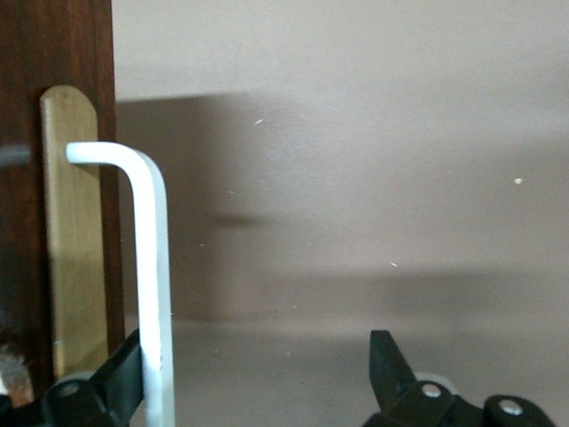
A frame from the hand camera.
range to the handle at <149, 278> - 12.2 centimeters
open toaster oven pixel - not in this picture
